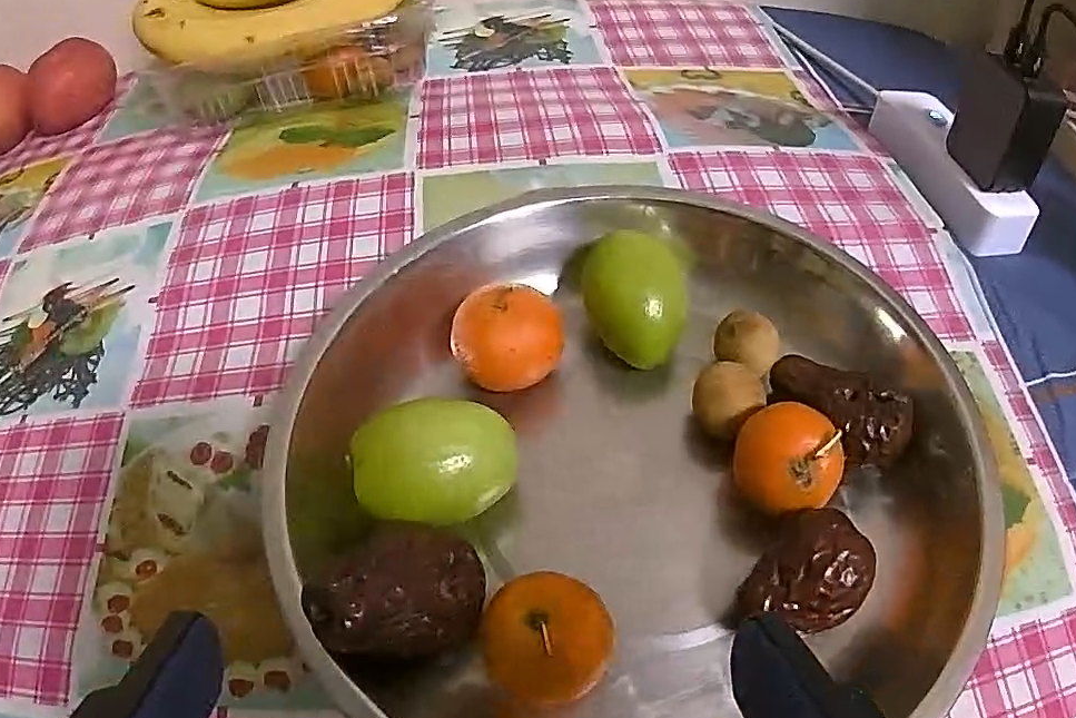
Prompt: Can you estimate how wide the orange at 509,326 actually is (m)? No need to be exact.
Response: 0.04

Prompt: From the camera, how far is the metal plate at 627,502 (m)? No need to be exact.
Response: 0.22

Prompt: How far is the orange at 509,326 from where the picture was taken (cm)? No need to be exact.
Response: 23

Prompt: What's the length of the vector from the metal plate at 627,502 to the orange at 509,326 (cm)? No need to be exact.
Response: 7

